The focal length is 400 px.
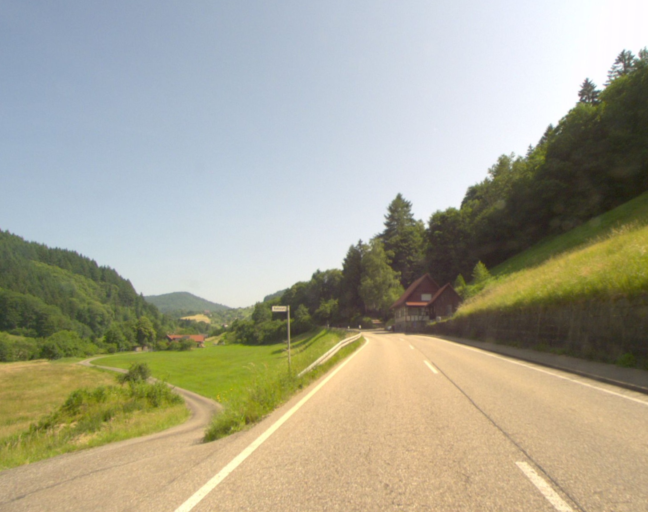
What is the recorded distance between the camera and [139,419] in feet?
93.4

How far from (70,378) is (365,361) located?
85.6 m

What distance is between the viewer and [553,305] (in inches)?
620

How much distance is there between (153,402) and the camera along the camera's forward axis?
37782 mm

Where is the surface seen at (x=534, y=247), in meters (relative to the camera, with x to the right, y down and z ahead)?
(39.56, -1.84, 71.08)

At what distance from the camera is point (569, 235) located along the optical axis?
2416 inches

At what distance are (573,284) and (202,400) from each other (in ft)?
126

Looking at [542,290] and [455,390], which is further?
[542,290]

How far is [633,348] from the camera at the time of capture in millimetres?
9675

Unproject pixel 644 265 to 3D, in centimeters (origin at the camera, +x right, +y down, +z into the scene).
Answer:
(913, 17, 1023)

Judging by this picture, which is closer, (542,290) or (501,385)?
(501,385)

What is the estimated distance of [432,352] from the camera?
777 inches

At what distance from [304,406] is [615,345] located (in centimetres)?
943

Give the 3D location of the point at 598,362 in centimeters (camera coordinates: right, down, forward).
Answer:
(877, 328, 1127)

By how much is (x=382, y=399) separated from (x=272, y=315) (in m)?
5.27

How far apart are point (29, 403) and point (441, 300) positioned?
54.6m

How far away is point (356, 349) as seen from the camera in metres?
22.7

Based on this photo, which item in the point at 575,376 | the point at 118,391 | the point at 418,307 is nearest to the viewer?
the point at 575,376

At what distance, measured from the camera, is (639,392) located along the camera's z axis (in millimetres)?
7103

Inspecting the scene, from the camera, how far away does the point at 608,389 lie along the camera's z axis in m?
8.09

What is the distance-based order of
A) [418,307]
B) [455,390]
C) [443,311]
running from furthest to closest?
[418,307] > [443,311] > [455,390]

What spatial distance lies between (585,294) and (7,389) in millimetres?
79242

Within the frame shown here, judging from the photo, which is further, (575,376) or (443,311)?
(443,311)
